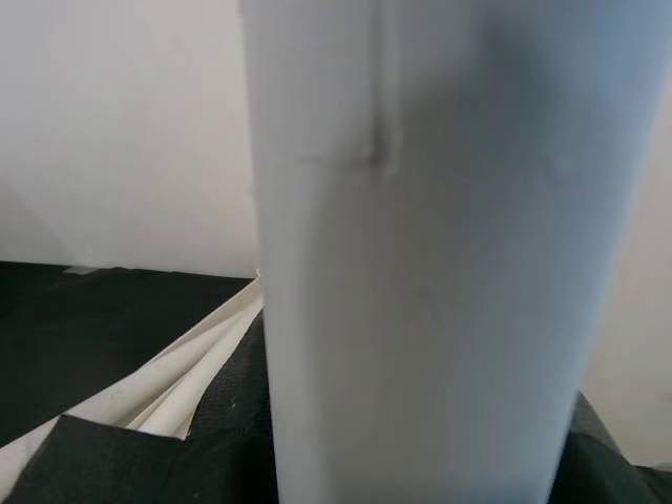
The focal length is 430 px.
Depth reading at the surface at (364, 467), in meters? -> ~0.065 meters
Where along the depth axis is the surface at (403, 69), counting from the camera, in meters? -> ~0.046 meters
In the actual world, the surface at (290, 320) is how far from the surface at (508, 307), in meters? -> ~0.030 meters
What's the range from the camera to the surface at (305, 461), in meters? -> ~0.068 meters
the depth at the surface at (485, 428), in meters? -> ~0.061 meters
